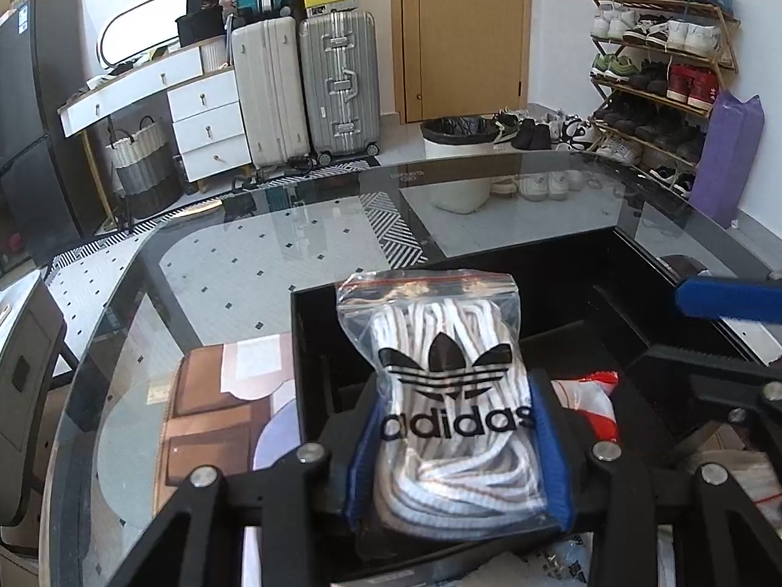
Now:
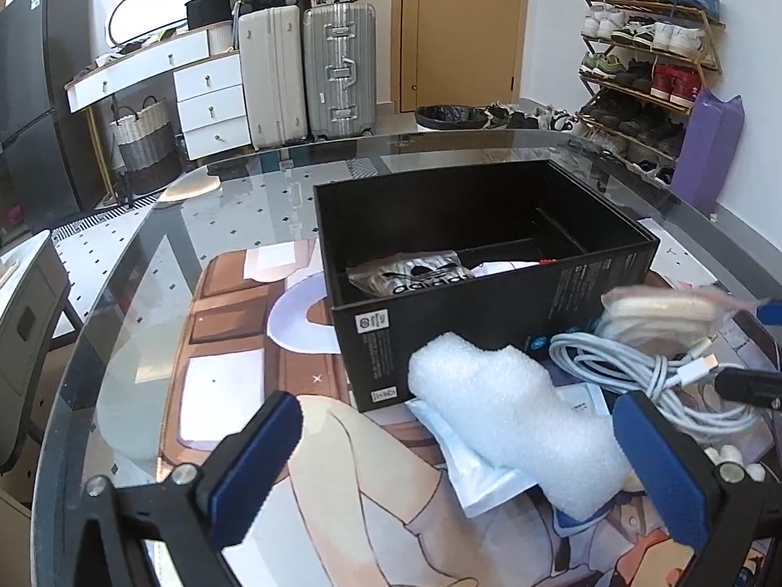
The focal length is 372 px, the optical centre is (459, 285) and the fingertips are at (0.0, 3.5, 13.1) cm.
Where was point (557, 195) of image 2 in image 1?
[622, 277]
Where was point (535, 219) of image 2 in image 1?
[592, 299]
